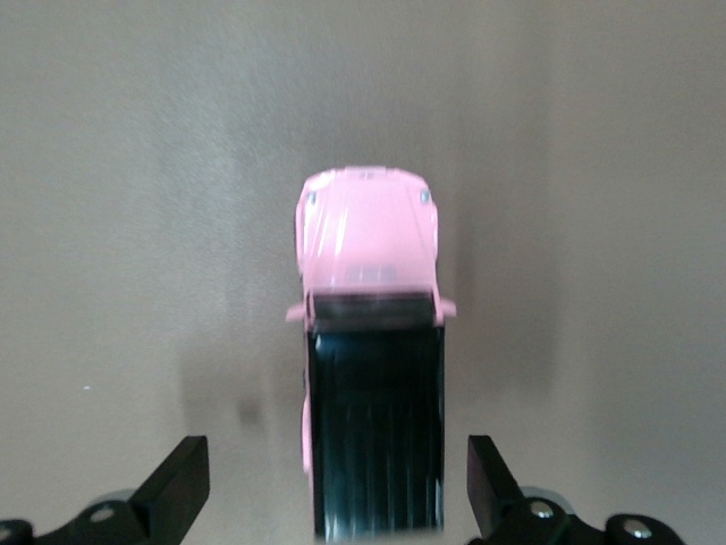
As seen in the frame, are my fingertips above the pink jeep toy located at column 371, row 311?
No.

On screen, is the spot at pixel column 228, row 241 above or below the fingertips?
The spot at pixel column 228, row 241 appears above the fingertips in the image.

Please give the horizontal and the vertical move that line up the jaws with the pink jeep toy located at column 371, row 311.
Go 12 mm to the right and 56 mm up.

